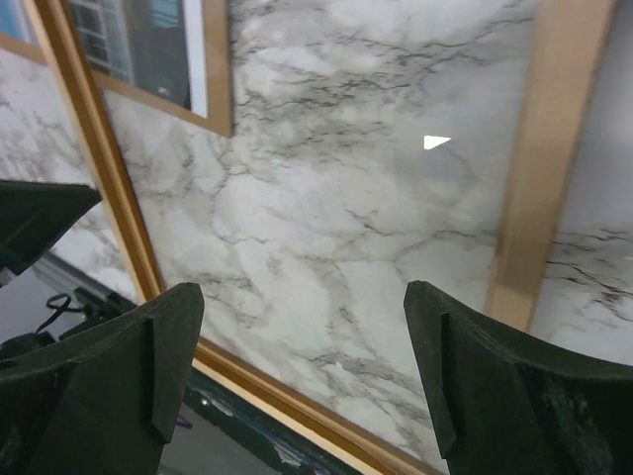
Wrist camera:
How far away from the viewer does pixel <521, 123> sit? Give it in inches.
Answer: around 5.5 in
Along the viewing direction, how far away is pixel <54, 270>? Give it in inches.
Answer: around 24.7 in
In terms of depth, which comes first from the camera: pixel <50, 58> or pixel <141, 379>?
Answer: pixel <141, 379>
